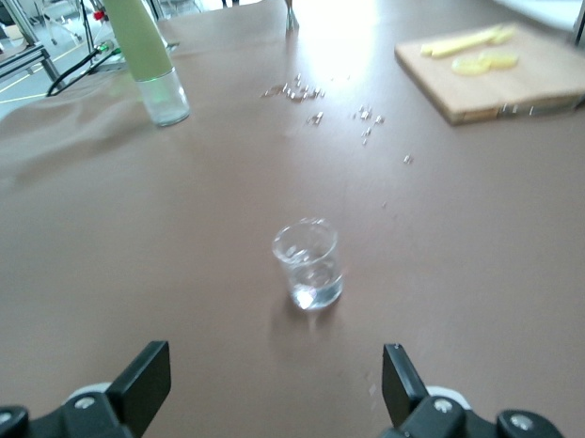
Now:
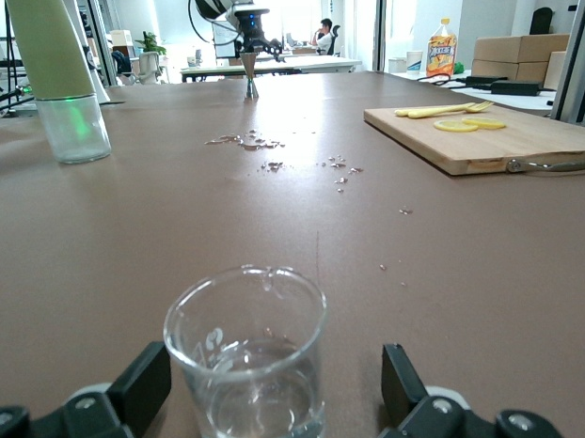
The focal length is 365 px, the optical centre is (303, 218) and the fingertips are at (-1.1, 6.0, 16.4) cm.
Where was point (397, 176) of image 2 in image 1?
[410, 126]
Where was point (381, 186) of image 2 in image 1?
[396, 137]
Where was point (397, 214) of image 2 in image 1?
[403, 165]
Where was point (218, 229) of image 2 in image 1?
[280, 182]
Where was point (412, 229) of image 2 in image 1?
[412, 180]
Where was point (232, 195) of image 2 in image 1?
[287, 151]
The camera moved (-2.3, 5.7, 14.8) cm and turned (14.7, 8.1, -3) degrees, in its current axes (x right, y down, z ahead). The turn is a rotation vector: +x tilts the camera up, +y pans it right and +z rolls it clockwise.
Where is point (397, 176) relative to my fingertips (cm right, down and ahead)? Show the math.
Same point in image 1: (410, 126)
Lens distortion: small
Without the rotation = (410, 126) rotated by (-14.7, -8.1, 3) degrees = (355, 227)
Parallax in y = 227 − 176 = 51 px
Pixels from centre = 227 − 218 = 9 px
Depth = (focal length × move down − pixels from centre × move ahead) ÷ parallax = (365 × 5.7 − 9 × 14.8) ÷ 51 = (2080.5 − 133.2) ÷ 51 = 1947.3 ÷ 51 = 38.2 cm
Right of the camera = (x − centre x) × depth ÷ focal length = (397 − 303) × 38.2 ÷ 365 = 9.8 cm
Down from the camera = (y − centre y) × depth ÷ focal length = (176 − 218) × 38.2 ÷ 365 = -4.4 cm
From the fingertips = (right, down, depth) − fingertips = (9.8, -4.4, 38.2) − (-1.1, 6.0, 16.4) = (10.9, -10.4, 21.8) cm
Between the fingers? no
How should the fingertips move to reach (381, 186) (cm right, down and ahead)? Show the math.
Same point in image 1: (396, 137)
Lens distortion: small
Without the rotation = (396, 137) rotated by (-14.7, -8.1, 3) degrees = (342, 236)
Parallax in y = 236 − 186 = 50 px
Pixels from centre = 236 − 218 = 18 px
Depth = (focal length × move down − pixels from centre × move ahead) ÷ parallax = (365 × 5.7 − 18 × 14.8) ÷ 50 = (2080.5 − 266.4) ÷ 50 = 1814.1 ÷ 50 = 36.3 cm
Right of the camera = (x − centre x) × depth ÷ focal length = (381 − 303) × 36.3 ÷ 365 = 7.8 cm
Down from the camera = (y − centre y) × depth ÷ focal length = (186 − 218) × 36.3 ÷ 365 = -3.2 cm
From the fingertips = (right, down, depth) − fingertips = (7.8, -3.2, 36.3) − (-1.1, 6.0, 16.4) = (8.9, -9.2, 19.9) cm
Between the fingers? no
